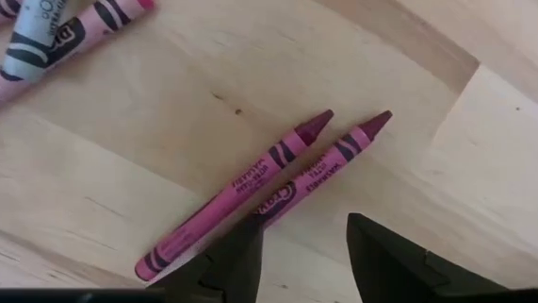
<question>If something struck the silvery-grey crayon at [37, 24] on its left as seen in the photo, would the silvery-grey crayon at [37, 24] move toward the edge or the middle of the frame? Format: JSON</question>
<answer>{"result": "the middle"}</answer>
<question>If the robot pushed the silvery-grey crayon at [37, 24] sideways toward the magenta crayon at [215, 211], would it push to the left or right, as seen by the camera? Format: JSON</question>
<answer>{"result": "right"}</answer>
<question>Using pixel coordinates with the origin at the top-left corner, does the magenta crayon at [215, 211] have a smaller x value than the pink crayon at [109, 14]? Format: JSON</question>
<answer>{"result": "no"}</answer>
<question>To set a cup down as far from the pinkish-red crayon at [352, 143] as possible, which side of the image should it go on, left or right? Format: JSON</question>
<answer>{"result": "left"}</answer>
